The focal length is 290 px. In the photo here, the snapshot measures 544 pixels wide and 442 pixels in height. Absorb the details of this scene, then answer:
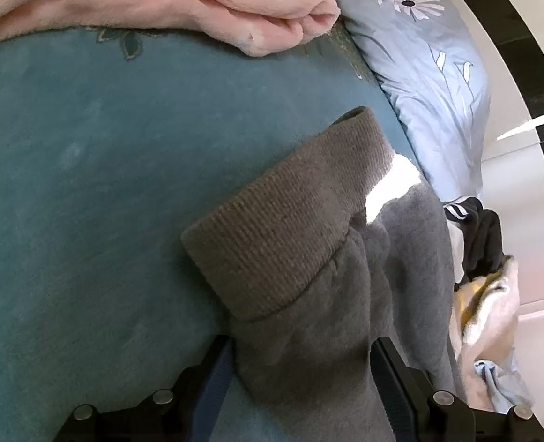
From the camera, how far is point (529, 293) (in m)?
1.32

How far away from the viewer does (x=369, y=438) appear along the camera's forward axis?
0.382 feet

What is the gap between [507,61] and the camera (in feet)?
3.37

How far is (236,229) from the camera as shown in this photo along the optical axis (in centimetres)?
10.1

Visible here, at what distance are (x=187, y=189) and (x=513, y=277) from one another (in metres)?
0.57

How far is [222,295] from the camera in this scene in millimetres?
104

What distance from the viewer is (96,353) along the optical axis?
0.07 m

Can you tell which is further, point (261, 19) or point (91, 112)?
point (261, 19)

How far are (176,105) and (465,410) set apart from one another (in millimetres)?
173

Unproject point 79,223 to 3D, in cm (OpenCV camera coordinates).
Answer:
(-6.9, -0.2, 8.7)

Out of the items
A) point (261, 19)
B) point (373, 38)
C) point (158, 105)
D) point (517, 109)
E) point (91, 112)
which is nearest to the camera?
point (91, 112)

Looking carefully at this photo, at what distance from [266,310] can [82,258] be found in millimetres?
70

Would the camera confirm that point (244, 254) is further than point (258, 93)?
No

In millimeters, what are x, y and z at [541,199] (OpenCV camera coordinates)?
(1589, -209, 1156)

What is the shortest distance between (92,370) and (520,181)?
1927mm

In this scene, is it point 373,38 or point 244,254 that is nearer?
point 244,254

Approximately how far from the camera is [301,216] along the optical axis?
108mm

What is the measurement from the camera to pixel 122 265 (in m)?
0.09

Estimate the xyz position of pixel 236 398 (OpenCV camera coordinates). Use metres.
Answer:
(-0.017, 0.074, 0.104)

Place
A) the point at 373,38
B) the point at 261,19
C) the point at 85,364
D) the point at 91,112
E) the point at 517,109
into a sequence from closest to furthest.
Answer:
1. the point at 85,364
2. the point at 91,112
3. the point at 261,19
4. the point at 373,38
5. the point at 517,109

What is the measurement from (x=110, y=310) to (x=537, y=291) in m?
2.23

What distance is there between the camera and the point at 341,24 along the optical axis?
1.597 ft

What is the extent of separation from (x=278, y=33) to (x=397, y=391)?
0.785ft
